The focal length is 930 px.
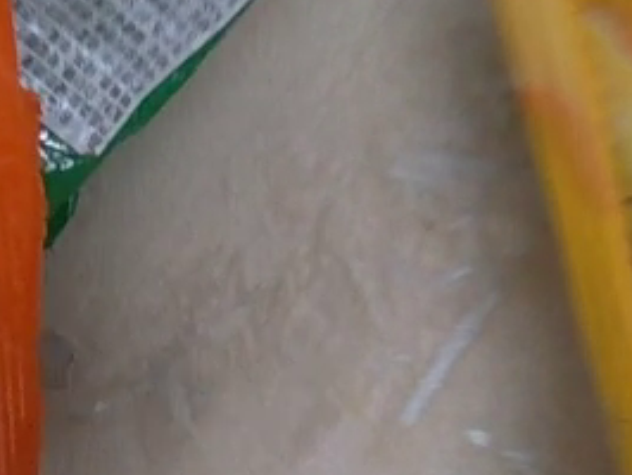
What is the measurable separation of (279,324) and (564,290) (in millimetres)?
43

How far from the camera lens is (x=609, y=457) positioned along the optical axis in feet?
0.484

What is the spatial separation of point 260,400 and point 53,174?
48mm

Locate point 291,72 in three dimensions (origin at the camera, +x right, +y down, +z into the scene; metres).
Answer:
(-0.004, -0.025, 0.143)

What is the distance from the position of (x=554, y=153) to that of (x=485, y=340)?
33 millimetres

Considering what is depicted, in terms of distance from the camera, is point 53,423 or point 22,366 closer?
point 22,366

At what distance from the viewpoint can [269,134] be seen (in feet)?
0.469

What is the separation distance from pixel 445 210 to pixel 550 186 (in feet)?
0.066

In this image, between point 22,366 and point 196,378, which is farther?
point 196,378

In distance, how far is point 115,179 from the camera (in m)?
0.142

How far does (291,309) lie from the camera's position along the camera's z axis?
0.144 meters

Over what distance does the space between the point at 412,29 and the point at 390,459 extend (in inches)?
2.57

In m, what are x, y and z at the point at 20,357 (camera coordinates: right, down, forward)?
(-0.039, 0.016, 0.118)

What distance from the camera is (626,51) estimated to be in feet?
0.409

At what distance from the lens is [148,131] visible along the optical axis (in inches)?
5.59

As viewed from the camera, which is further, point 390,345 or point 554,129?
point 390,345

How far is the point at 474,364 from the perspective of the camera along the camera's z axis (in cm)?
14.6

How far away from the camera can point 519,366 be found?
0.480 feet

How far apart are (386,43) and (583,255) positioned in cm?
4.3

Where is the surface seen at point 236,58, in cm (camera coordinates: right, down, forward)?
(-1.2, -2.7, 14.2)

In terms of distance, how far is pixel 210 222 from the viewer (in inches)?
5.64
